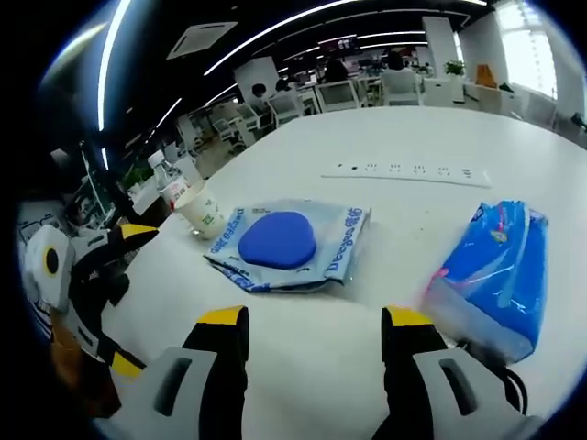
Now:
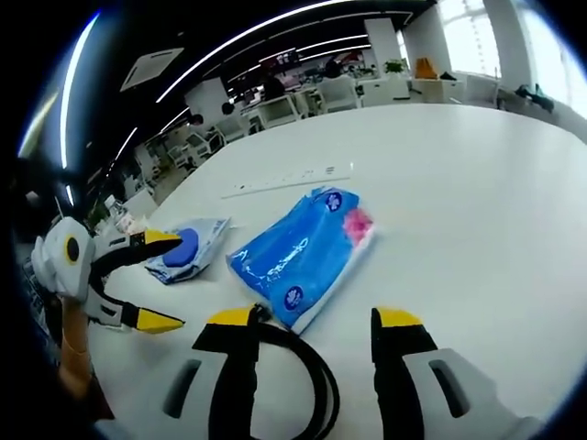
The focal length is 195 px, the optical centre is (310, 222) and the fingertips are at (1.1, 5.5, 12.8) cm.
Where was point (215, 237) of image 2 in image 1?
[357, 234]
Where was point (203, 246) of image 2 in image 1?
[337, 245]
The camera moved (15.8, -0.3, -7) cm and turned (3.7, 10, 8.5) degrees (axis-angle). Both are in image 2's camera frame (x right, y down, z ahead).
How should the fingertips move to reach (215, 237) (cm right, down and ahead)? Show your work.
Same point in image 1: (357, 234)
Lens distortion: too large to triangulate
Depth by eye ≈ 26.8 cm
Right of the camera ≈ -14.3 cm
Down from the camera ≈ 2.3 cm
From the fingertips = (right, down, depth) - fingertips = (-14.3, 2.3, 26.8) - (1.1, 5.5, 12.8) = (-15.4, -3.2, 14.0) cm
Between the fingers? no
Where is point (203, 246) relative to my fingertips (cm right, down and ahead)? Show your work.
Same point in image 1: (337, 245)
Lens distortion: too large to triangulate
Depth by eye ≈ 26.4 cm
Right of the camera ≈ -16.5 cm
Down from the camera ≈ 3.6 cm
From the fingertips = (right, down, depth) - fingertips = (-16.5, 3.6, 26.4) - (1.1, 5.5, 12.8) = (-17.6, -1.9, 13.6) cm
Between the fingers? no
